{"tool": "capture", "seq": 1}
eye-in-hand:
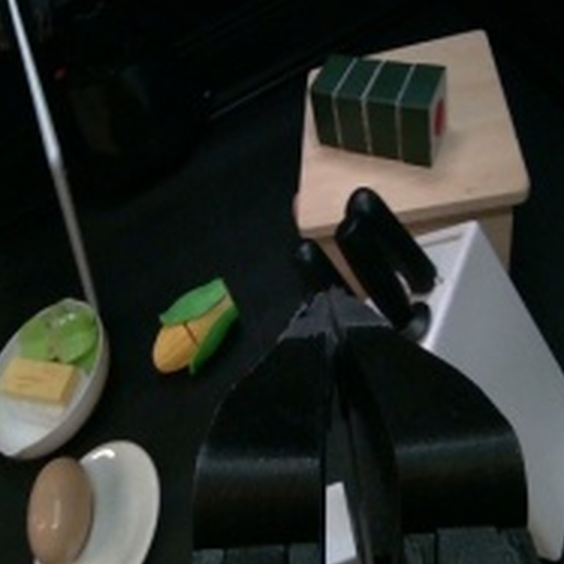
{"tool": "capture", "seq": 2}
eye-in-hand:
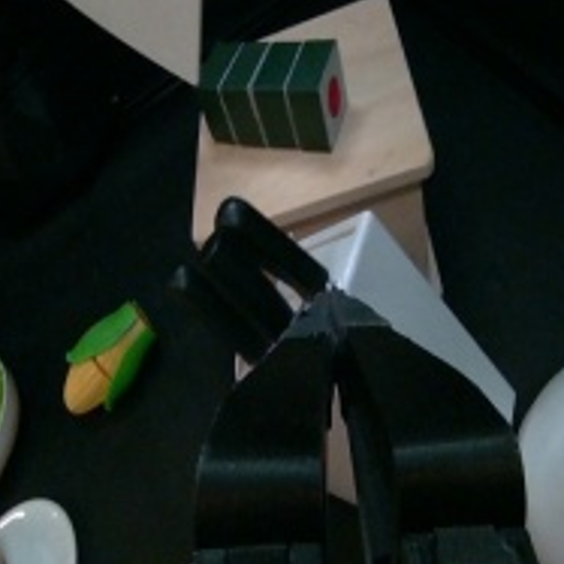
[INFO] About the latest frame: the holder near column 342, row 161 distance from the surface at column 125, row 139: 418 mm
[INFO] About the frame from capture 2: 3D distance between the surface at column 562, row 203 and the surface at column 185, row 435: 324 mm
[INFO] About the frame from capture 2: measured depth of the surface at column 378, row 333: 111 mm
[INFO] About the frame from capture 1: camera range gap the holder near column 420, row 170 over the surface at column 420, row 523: 250 mm
